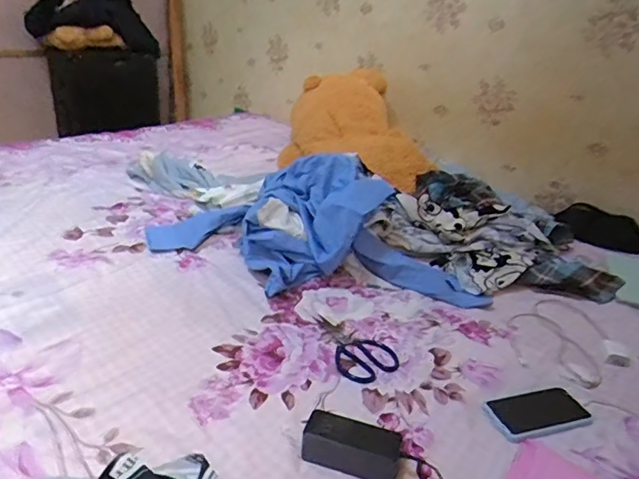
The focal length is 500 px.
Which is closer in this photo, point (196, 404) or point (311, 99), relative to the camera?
point (196, 404)

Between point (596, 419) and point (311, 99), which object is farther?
point (311, 99)

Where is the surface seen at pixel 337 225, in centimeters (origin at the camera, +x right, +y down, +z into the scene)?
(3.9, -2.9, 106.6)

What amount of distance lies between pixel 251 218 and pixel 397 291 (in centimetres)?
34.8

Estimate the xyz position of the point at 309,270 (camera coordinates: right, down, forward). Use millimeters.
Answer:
(-21, 66, 1074)

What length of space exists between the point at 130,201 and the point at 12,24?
1.303 metres

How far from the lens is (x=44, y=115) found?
7.496 feet

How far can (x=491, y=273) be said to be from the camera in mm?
1162

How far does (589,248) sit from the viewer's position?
1383 mm

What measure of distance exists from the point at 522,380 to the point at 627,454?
0.600 ft

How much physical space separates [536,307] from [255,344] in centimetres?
62.2

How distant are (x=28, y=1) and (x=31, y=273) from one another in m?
1.598

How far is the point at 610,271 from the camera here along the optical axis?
1.284m

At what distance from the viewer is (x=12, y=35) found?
81.53 inches

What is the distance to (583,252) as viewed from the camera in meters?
1.356

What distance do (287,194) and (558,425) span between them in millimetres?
714

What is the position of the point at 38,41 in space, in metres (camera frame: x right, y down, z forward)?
(-1.180, -0.833, 2.106)

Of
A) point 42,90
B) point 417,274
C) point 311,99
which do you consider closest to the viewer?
point 417,274

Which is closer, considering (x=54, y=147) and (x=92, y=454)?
(x=92, y=454)

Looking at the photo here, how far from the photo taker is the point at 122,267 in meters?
1.055

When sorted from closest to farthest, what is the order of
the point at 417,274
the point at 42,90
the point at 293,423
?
the point at 293,423
the point at 417,274
the point at 42,90

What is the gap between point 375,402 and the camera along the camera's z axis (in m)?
0.786

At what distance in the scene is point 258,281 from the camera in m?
1.070
